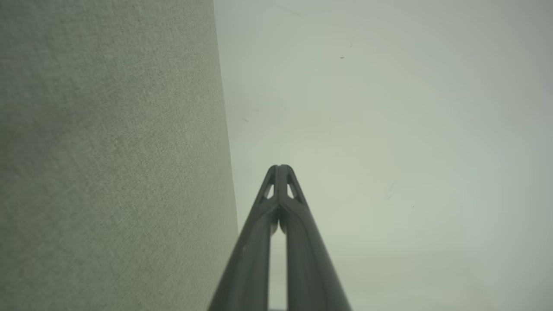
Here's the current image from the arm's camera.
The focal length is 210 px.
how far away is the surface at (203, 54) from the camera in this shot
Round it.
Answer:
23 centimeters.
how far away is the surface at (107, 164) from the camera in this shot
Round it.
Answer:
12 centimeters.
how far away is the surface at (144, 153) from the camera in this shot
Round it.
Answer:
15 centimeters.
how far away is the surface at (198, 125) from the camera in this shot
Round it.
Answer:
23 centimeters.
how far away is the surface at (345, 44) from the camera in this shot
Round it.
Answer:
46 centimeters.
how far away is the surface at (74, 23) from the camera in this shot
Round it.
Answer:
9 centimeters.
